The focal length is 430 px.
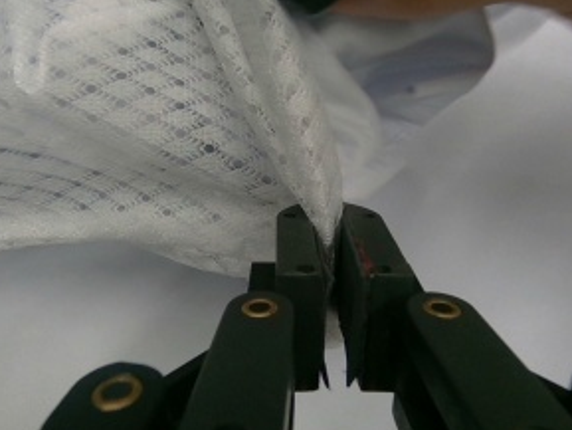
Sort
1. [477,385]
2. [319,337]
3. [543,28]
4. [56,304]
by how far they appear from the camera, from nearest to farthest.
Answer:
[477,385]
[319,337]
[56,304]
[543,28]

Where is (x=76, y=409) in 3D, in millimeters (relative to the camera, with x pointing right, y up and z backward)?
(-27, -25, -55)

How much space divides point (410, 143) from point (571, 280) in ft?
0.289

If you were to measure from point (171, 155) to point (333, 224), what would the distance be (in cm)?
4.1

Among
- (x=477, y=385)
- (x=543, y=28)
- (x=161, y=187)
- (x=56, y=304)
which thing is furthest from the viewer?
(x=543, y=28)

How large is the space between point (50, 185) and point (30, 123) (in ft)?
0.067

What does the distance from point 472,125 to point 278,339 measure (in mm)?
180

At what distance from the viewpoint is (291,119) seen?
3.59 inches

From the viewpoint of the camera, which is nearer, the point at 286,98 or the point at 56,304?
the point at 286,98

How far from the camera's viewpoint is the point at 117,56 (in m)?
0.093

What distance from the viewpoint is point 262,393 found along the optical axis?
54 mm

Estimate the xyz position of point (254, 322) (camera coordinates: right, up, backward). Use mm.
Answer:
(-5, -17, -67)

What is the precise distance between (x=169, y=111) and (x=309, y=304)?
0.054 meters

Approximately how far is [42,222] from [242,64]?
7.6 cm

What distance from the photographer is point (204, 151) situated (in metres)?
0.101

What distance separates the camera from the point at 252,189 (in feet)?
0.361

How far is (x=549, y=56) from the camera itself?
0.756 feet

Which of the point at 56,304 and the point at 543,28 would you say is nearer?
the point at 56,304

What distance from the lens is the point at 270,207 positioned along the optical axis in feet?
0.382

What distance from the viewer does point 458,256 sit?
7.01 inches

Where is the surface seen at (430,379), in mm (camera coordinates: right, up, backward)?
(20, -23, -60)

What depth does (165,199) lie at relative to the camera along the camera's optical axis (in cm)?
11.4

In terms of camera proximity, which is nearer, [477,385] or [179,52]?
[477,385]
